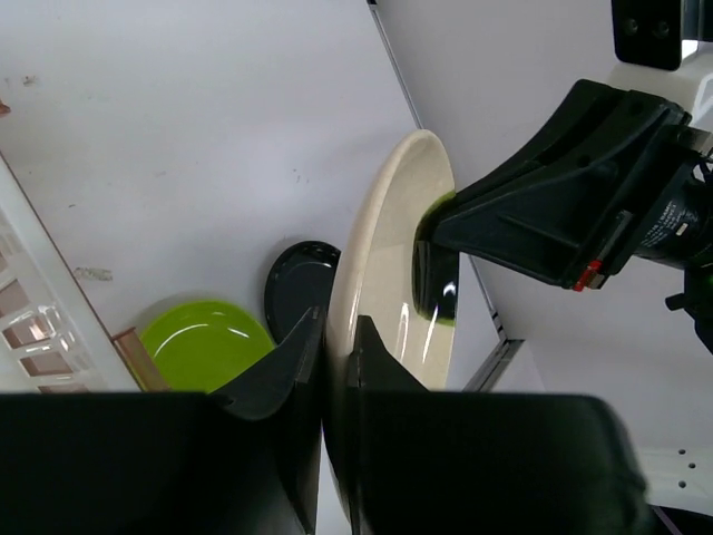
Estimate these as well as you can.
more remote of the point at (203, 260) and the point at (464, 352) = point at (464, 352)
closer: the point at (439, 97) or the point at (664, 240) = point at (664, 240)
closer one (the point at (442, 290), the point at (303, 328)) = point at (303, 328)
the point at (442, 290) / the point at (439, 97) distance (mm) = 638
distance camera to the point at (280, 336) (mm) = 468
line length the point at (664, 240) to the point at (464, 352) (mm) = 499
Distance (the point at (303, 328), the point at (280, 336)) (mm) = 353
